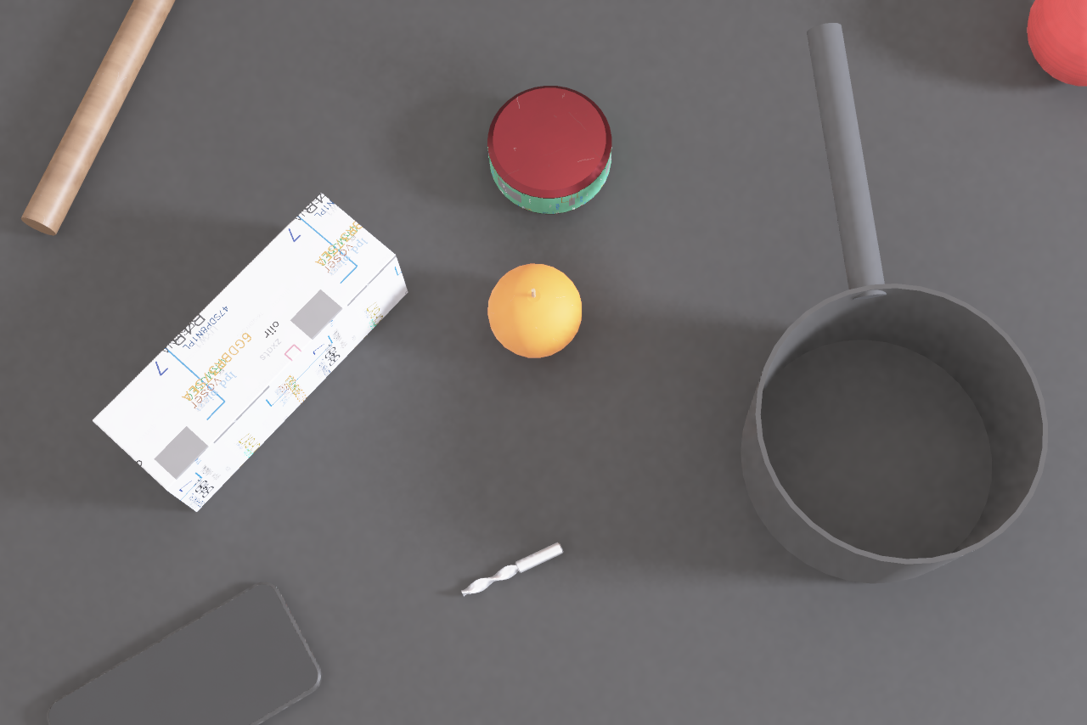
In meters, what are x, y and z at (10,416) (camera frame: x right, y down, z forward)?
(-0.356, 0.036, 0.898)

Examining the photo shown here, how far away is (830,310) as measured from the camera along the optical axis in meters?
0.826

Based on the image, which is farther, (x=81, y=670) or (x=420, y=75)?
(x=420, y=75)

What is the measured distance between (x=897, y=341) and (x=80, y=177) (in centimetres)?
56.9

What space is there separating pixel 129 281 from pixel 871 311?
0.499 metres

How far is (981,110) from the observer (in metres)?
0.951

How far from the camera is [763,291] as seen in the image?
0.913 m

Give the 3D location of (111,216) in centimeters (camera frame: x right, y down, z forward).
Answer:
(-30.2, -10.2, 94.0)

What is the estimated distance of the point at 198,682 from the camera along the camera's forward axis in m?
0.835

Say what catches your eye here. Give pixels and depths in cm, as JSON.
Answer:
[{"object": "box", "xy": [255, 352], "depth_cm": 83.5}, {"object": "can", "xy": [549, 149], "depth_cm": 91.0}]

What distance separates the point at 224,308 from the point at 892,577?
0.447 metres

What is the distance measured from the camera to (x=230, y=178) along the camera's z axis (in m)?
0.947

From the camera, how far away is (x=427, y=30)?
980mm

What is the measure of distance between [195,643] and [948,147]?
1.993 ft

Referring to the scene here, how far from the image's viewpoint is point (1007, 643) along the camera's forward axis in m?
0.840

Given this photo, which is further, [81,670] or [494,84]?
[494,84]

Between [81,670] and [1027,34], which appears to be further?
[1027,34]

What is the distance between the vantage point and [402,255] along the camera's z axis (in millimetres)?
927
